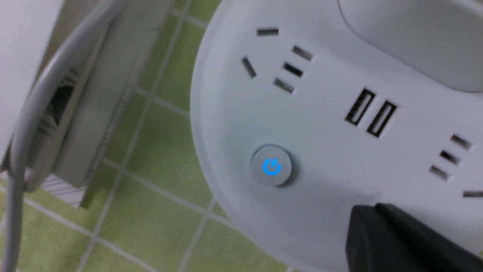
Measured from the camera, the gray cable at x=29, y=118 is 129 mm away.
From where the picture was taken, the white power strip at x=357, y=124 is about 125 mm away.
